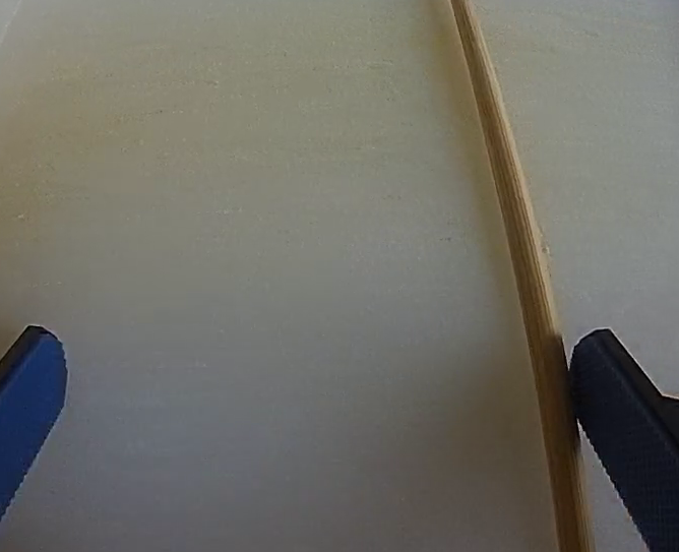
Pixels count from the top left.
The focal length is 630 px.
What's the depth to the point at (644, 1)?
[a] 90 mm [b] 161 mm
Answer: [b] 161 mm
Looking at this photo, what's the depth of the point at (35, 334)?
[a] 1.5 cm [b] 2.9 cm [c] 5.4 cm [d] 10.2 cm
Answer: [d] 10.2 cm
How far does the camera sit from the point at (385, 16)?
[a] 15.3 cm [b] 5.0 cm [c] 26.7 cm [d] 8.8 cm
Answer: [a] 15.3 cm
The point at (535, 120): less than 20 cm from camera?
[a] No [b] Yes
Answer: [b] Yes
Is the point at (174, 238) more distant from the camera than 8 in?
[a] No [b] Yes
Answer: [a] No
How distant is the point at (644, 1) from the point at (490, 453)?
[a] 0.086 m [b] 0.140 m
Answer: [b] 0.140 m
